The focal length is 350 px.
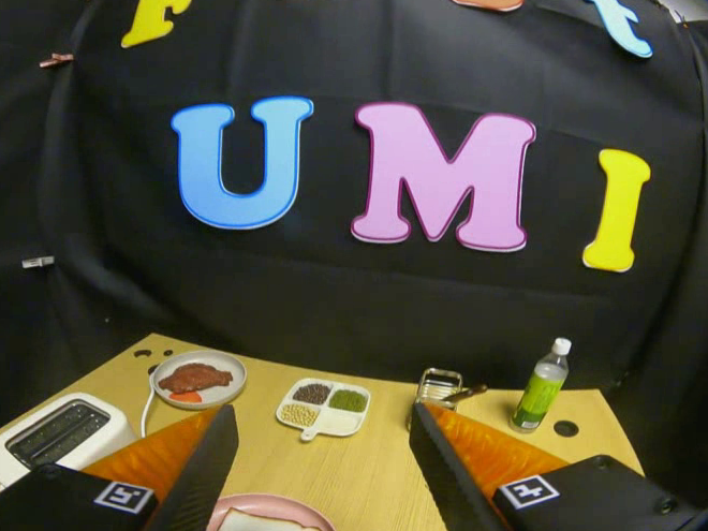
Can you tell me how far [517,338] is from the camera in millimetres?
706

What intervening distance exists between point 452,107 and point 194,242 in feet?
2.088

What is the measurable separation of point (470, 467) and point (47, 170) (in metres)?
1.107

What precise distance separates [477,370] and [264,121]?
0.769 meters

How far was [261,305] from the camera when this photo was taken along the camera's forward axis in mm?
770

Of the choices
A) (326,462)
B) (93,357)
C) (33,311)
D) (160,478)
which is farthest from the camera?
(93,357)

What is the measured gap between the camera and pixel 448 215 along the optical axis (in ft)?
2.121

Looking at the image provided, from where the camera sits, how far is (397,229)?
0.669m

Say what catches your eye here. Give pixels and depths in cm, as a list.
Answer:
- small metal rack (440,385): 58.8 cm
- white divided dish (325,407): 58.9 cm
- upright green bottle (542,389): 49.5 cm
- round plate (198,379): 63.1 cm
- white toaster (59,432): 24.7 cm

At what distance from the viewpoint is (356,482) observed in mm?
423

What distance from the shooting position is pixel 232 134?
25.50 inches

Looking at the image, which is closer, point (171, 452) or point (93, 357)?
point (171, 452)

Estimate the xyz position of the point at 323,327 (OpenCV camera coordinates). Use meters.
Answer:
(-0.066, 0.158, 0.764)

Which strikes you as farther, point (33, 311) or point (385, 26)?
point (33, 311)

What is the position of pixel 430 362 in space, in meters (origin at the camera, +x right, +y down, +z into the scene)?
(0.175, 0.248, 0.753)

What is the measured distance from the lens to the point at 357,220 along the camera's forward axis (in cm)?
67.4

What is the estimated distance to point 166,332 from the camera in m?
0.853

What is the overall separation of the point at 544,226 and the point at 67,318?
50.22 inches
